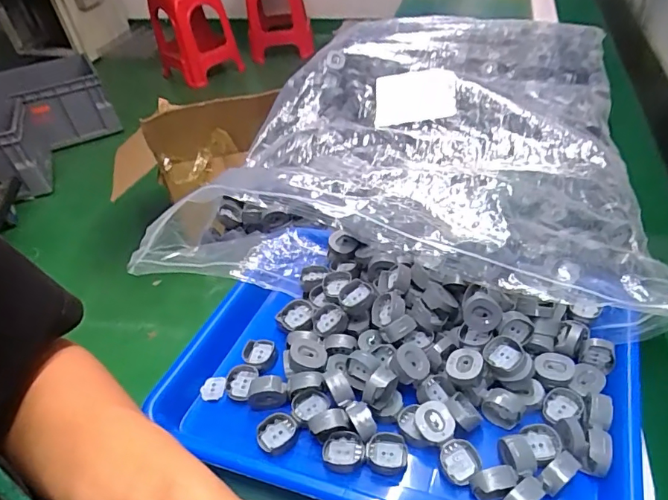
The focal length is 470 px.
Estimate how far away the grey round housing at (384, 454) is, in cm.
32.7
